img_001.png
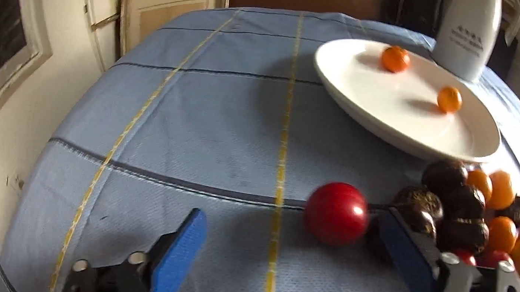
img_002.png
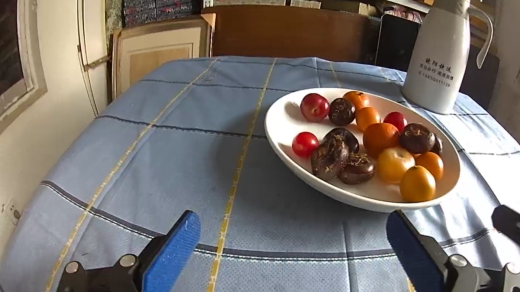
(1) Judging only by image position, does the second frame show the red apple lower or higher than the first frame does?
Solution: higher
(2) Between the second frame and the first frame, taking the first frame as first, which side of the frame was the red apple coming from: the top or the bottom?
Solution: the bottom
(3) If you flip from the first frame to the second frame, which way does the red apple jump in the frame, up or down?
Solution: up
